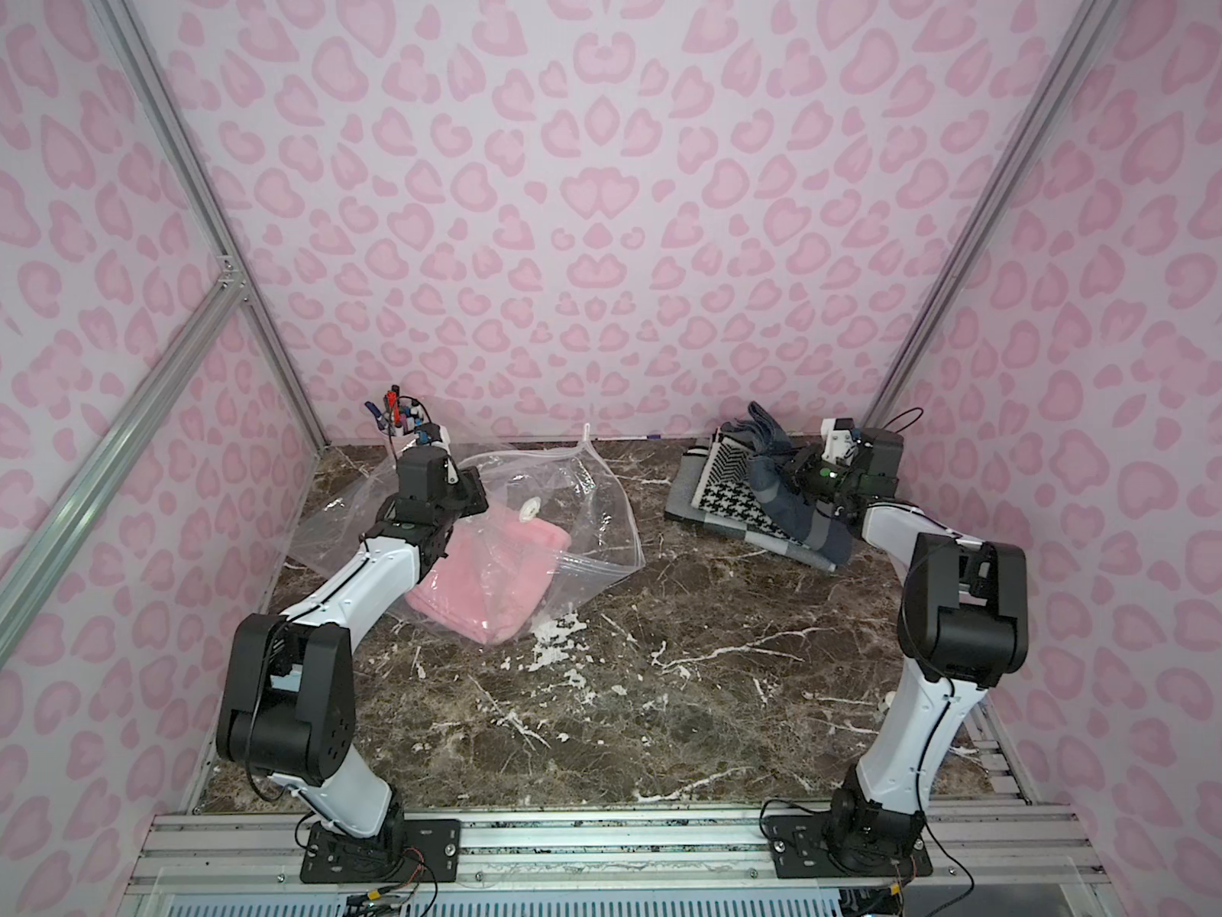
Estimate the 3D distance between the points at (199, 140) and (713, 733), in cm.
114.2
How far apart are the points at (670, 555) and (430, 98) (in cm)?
80.8
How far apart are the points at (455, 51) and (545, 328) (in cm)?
43.8
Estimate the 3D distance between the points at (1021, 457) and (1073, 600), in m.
0.22
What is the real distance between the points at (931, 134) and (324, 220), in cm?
92.4
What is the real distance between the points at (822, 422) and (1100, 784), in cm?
59.9
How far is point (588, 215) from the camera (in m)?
0.92
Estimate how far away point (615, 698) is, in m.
0.88
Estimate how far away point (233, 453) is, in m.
0.98
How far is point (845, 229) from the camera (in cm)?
93.2
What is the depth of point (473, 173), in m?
0.87
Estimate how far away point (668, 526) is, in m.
1.09
